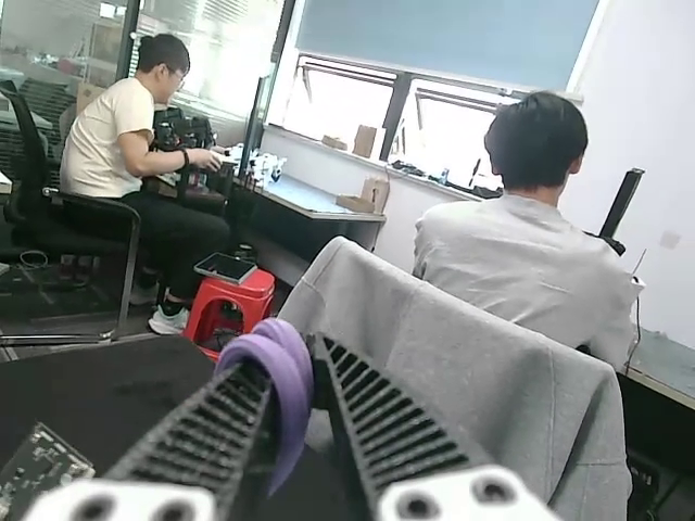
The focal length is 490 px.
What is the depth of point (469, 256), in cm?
100.4
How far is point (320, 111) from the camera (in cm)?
293.9
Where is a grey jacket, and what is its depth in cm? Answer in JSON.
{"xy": [541, 404], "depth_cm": 62.1}
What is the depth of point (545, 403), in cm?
61.7
